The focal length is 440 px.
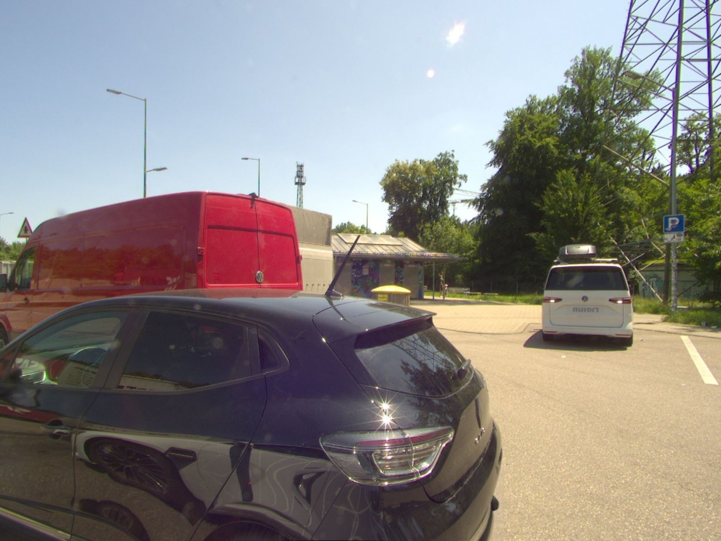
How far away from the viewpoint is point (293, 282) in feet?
19.7

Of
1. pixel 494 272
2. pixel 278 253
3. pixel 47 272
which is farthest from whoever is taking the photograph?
pixel 494 272

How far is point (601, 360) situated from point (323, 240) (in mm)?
5812

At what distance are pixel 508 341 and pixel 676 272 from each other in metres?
29.4

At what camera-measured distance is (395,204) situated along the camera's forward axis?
226 ft

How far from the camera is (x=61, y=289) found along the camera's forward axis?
6.37 metres

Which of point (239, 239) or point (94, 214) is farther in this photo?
point (94, 214)

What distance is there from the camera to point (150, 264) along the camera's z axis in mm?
5187

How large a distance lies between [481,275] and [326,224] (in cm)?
5242

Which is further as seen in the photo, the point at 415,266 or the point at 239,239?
the point at 415,266

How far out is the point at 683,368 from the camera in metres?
7.97

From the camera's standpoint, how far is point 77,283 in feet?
20.3

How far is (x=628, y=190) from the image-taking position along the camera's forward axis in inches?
2041

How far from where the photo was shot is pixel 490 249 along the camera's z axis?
54117mm

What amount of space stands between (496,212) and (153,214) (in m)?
49.7

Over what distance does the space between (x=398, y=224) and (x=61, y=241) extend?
5917 cm

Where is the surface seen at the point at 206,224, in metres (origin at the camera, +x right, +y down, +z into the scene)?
(-1.74, -0.50, 4.89)

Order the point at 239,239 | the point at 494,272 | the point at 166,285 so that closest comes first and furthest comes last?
the point at 166,285 < the point at 239,239 < the point at 494,272

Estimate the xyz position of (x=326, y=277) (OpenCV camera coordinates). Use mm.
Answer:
(-731, 153, 9347)

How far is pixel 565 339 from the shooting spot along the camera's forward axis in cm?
1175

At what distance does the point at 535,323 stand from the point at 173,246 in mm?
14068

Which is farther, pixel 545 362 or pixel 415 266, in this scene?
pixel 415 266

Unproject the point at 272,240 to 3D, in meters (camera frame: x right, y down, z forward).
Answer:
(-1.16, -0.37, 5.71)
